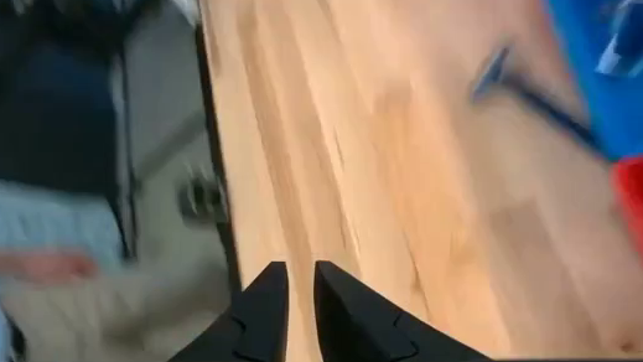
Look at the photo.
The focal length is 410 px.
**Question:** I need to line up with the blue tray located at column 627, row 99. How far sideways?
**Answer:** right 19.0 cm

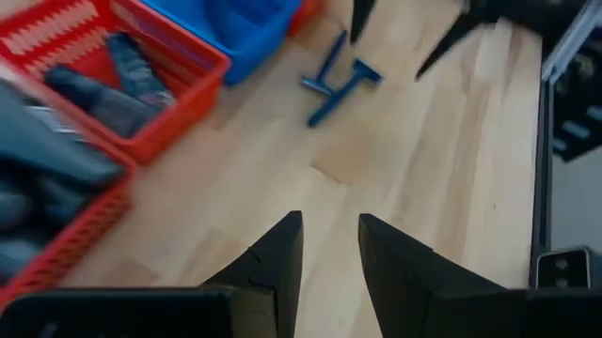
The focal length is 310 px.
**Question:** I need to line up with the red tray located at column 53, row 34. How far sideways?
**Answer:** left 22.3 cm

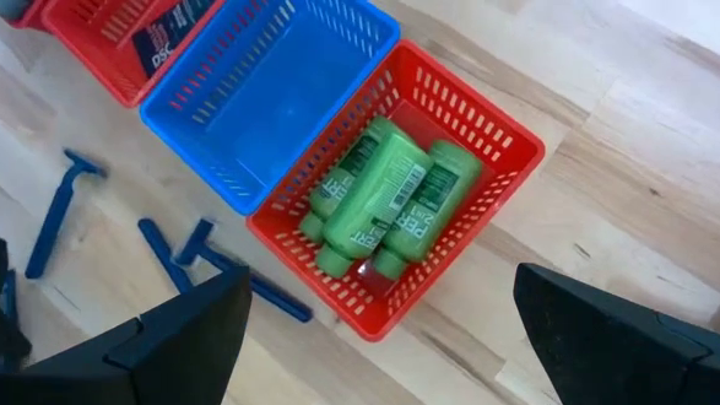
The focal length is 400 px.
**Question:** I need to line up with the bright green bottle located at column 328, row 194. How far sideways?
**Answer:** left 3.0 cm

